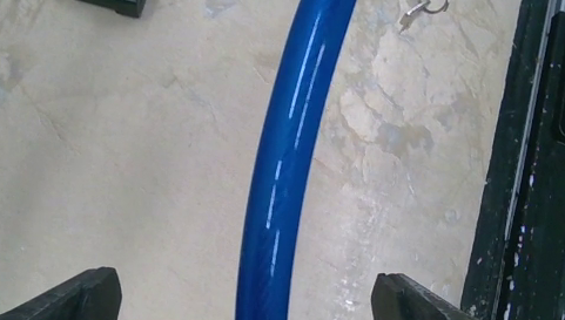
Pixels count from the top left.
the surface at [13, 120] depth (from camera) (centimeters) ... 32.9
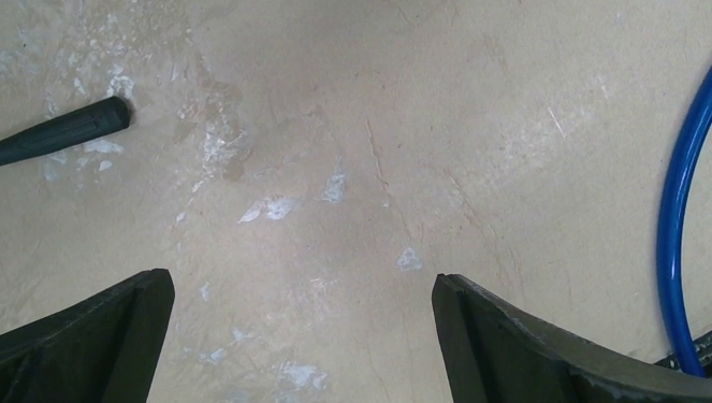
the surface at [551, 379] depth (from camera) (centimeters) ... 7.5
